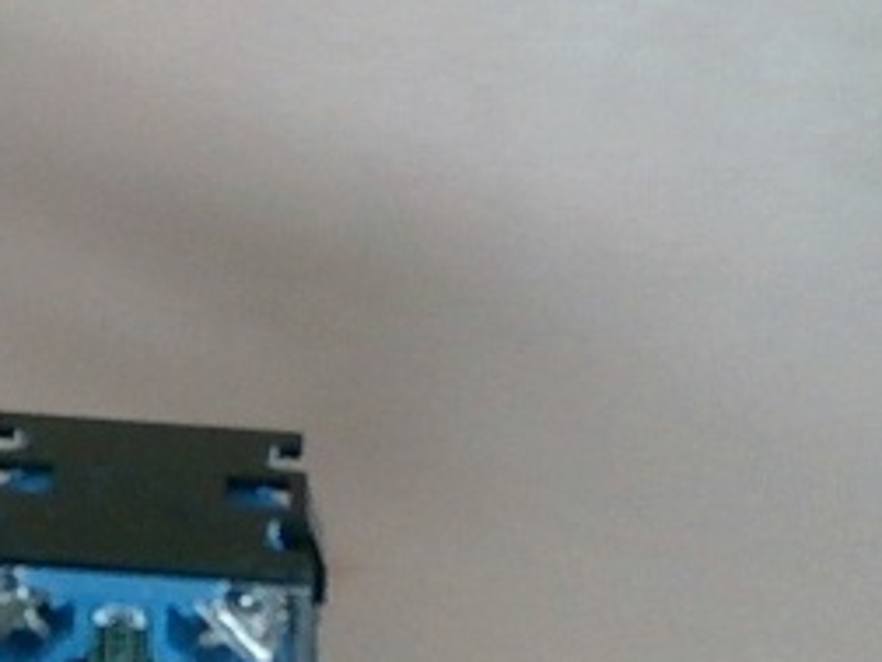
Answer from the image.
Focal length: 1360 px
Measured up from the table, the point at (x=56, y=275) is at 0.0 cm.
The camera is 41.6 cm above the table.
